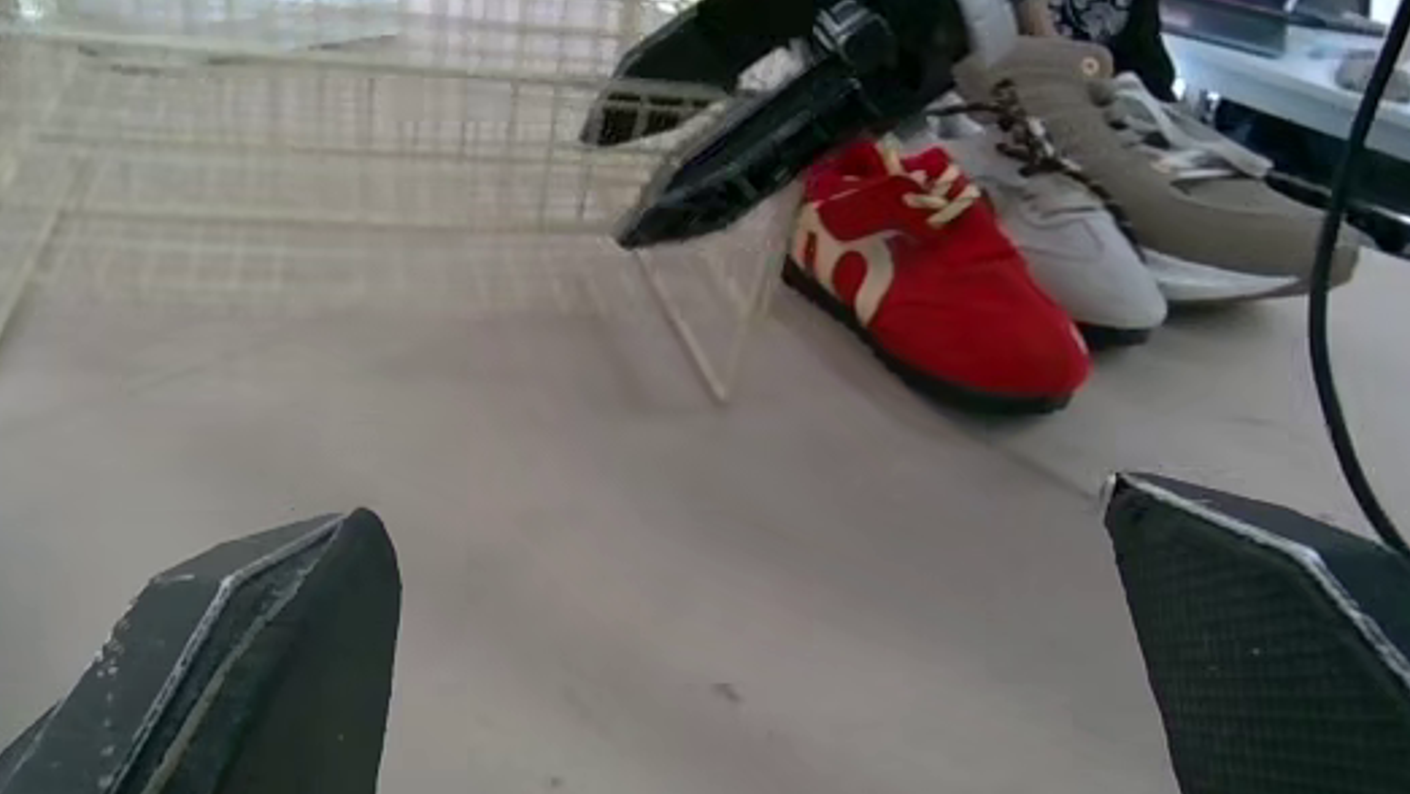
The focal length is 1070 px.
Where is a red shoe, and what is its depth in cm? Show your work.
Pixel: (900, 249)
Edge pixels: (879, 355), (995, 217)
Size in the image = sqrt((995 - 879)^2 + (355 - 217)^2) = 180 px
Actual size: about 7.1 cm
Depth = focal length * actual size / size in the image = 1070 * 7.1 / 180 = 42.2 cm
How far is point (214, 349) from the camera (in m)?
0.348
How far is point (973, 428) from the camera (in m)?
0.379
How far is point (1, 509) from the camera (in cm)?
26.9
